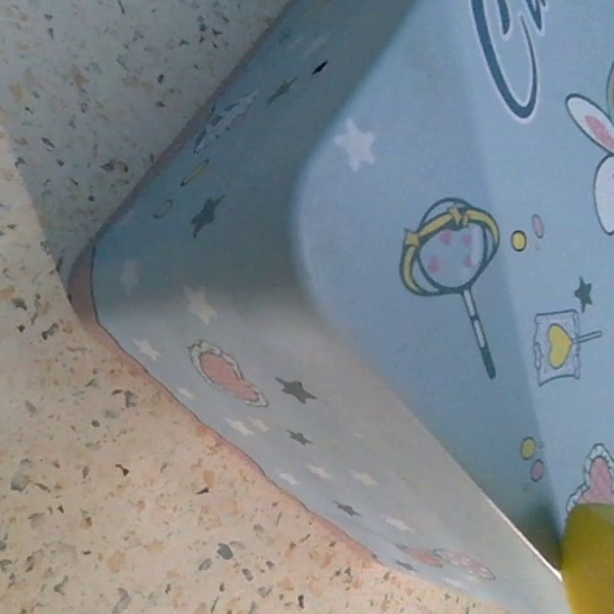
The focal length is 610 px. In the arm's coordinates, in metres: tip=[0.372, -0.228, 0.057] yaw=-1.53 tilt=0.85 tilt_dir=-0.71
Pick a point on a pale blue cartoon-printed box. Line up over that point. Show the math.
Pale blue cartoon-printed box: at (430, 267)
Spot straight below the gripper: (121, 490)
Gap right in the picture ≈ 0.006 m
Gap up in the picture ≈ 0.038 m
Picture right, in the arm's axes = (cos(yaw), sin(yaw)) = (cos(-1.53), sin(-1.53)) = (0.041, -0.999)
Picture up, in the arm's axes = (-sin(yaw), cos(yaw)) = (0.999, 0.041)
Move = gap right × picture right + gap up × picture up = 0.006 × (0.041, -0.999) + 0.038 × (0.999, 0.041) = (0.038, -0.004) m
New position = tip + move = (0.372, -0.228) + (0.038, -0.004) = (0.410, -0.232) m
Length of the move = √(0.038² + (-0.004)²) = 0.038 m
Lined up to begin with (within 0.02 m)? 0.038 ≥ 0.02, so no
